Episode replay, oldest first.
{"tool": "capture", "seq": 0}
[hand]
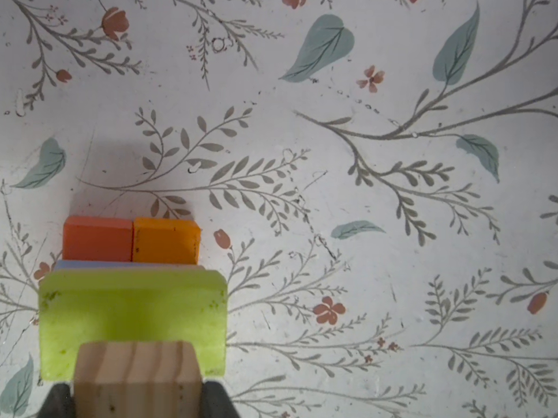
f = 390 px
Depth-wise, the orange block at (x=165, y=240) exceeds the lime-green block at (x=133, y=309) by 4 cm.
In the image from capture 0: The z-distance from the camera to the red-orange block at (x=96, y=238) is 15 cm.
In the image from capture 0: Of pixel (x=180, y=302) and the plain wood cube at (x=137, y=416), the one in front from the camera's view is the plain wood cube at (x=137, y=416).
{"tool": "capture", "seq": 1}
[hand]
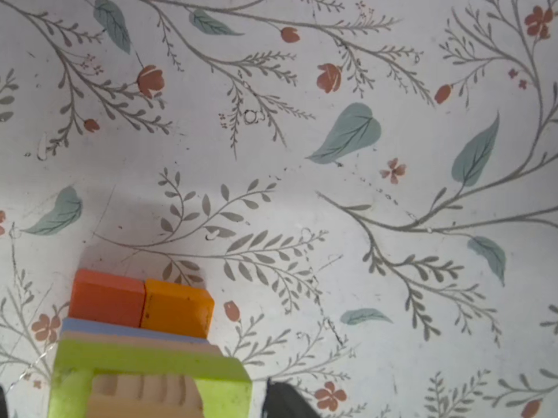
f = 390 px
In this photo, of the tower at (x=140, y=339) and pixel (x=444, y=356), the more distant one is pixel (x=444, y=356).
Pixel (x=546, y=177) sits 23 cm from the camera.
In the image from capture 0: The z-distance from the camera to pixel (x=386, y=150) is 20 cm.
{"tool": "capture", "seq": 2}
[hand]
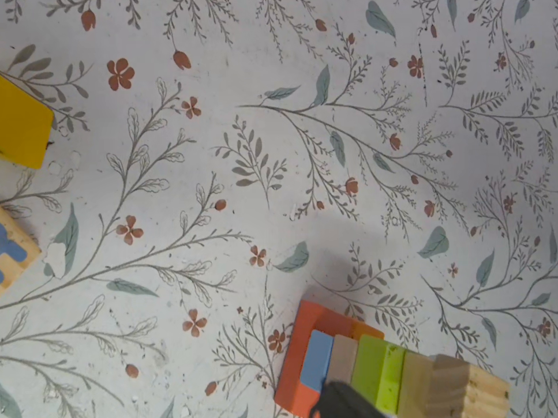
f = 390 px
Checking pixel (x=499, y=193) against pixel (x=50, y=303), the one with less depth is pixel (x=50, y=303).
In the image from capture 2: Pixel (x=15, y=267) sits 15 cm from the camera.
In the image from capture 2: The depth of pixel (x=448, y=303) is 36 cm.
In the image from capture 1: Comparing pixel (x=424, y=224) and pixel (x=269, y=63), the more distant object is pixel (x=424, y=224).
